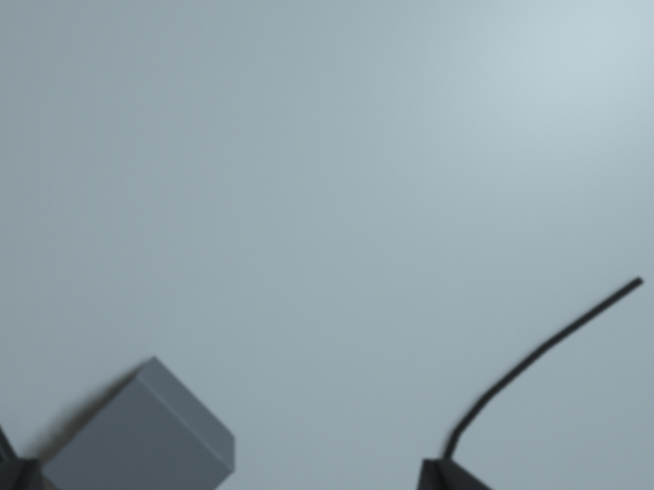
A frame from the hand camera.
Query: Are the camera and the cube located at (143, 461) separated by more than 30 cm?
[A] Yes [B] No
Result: [B]
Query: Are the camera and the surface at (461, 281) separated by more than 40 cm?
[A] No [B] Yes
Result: [A]
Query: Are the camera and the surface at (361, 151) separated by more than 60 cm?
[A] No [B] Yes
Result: [A]
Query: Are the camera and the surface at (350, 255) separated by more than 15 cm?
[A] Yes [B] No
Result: [A]
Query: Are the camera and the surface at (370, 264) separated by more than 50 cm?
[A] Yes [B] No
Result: [B]
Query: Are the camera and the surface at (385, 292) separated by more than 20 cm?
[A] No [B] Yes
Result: [B]
